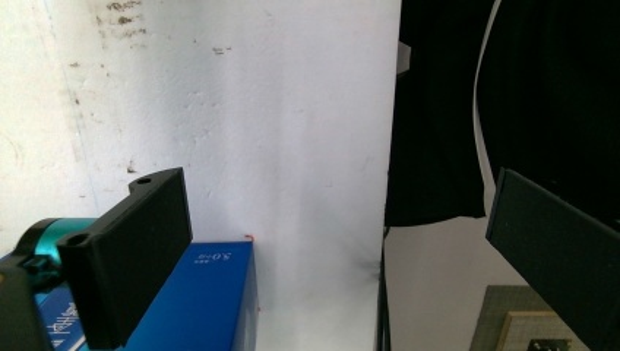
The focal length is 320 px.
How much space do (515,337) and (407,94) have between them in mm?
1393

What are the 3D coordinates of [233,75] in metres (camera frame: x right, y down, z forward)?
(-0.070, -0.091, 0.289)

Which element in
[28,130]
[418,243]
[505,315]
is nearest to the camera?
[28,130]

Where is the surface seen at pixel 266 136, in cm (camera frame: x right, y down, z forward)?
(-4.2, -3.8, 30.9)

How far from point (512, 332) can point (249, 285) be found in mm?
1412

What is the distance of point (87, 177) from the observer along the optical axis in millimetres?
309

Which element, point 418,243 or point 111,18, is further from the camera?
point 418,243

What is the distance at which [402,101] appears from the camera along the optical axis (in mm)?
362

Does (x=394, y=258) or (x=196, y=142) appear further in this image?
(x=394, y=258)

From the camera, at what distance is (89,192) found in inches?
12.37

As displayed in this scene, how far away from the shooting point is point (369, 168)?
1.075 ft

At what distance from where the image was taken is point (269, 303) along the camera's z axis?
372 millimetres

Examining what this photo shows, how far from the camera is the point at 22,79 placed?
0.277 metres

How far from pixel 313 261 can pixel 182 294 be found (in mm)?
147

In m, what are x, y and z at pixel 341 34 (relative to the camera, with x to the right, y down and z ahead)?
(0.028, -0.127, 0.284)

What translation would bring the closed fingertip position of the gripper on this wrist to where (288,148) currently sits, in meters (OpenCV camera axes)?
(-0.031, -0.029, 0.203)

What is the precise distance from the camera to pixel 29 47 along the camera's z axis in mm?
270

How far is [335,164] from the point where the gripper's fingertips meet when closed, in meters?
0.213

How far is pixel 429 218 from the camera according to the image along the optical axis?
1.368ft

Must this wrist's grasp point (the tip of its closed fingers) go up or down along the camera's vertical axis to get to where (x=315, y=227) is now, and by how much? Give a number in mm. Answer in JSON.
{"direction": "down", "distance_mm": 54}

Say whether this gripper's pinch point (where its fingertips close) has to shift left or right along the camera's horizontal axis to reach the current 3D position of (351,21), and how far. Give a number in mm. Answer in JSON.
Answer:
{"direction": "right", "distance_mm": 27}

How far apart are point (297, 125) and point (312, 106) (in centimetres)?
2.3

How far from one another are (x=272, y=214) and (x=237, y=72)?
0.145 meters

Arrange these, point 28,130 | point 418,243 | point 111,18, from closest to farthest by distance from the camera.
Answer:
1. point 111,18
2. point 28,130
3. point 418,243

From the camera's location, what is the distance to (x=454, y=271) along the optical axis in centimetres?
118.3

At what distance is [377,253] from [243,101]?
0.724 ft
